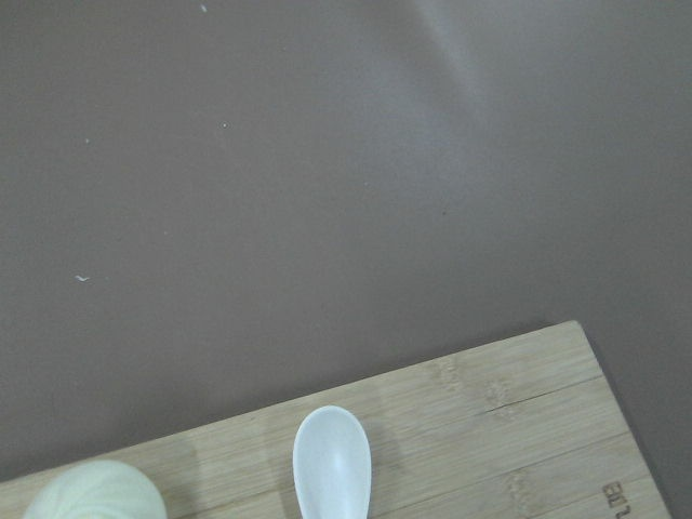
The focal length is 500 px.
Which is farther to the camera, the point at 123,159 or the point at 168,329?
the point at 123,159

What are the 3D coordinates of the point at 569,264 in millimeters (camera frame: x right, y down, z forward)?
(141, 1, 318)

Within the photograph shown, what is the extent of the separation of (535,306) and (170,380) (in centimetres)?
21.6

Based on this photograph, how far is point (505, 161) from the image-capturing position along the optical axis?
343 millimetres

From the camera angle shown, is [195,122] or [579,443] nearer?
[579,443]

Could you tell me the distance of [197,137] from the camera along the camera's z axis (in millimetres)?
330

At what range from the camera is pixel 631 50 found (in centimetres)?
39.2

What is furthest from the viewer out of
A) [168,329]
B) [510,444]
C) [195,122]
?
[195,122]

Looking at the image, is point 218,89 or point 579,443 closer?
point 579,443

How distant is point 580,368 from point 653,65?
262 millimetres

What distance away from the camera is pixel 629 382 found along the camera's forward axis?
29.2cm

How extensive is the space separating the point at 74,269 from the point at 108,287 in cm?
2.3

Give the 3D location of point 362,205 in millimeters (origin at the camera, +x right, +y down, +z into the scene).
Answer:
(10, -36, 321)

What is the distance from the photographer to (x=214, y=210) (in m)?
0.311

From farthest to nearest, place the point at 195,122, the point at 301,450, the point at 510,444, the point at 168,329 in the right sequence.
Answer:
the point at 195,122 → the point at 168,329 → the point at 510,444 → the point at 301,450

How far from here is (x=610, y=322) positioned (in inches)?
12.02

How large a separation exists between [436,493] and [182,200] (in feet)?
0.723

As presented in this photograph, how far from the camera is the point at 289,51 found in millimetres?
363

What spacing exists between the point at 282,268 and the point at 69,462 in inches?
5.84

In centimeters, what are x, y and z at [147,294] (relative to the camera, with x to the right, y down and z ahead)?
(-11.4, 1.8, 28.8)

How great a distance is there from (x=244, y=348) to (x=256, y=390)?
0.080 feet

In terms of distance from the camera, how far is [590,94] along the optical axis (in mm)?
371

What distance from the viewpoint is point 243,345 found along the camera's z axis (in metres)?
0.282
